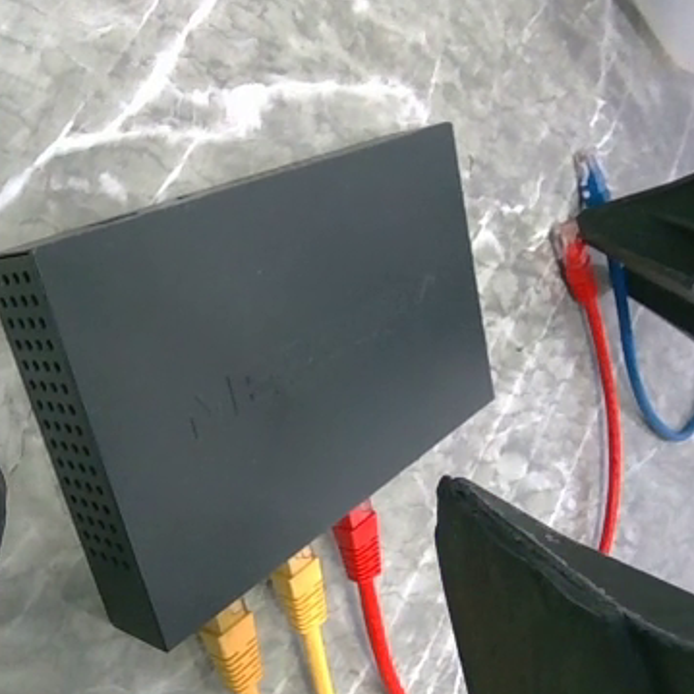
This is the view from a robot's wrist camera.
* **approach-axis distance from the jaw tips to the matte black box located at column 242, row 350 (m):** 0.050
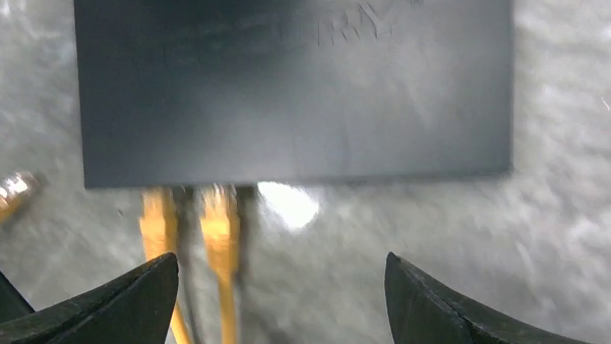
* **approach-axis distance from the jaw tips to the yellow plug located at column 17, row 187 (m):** 0.060
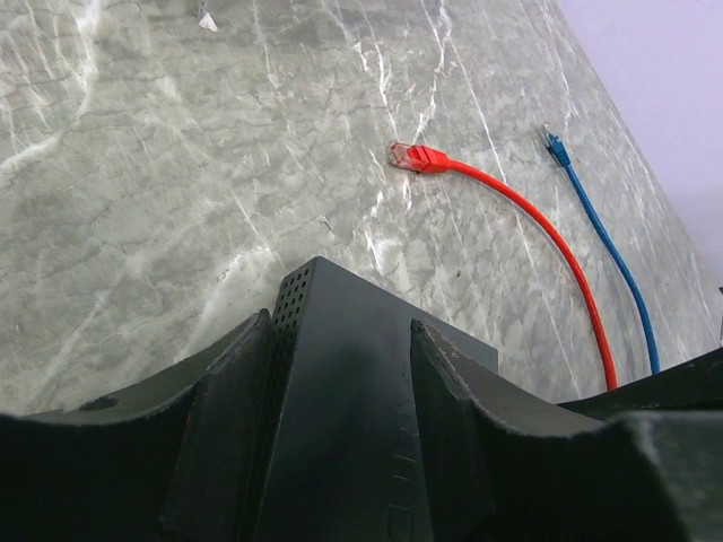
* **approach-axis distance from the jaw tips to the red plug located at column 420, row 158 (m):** 0.129
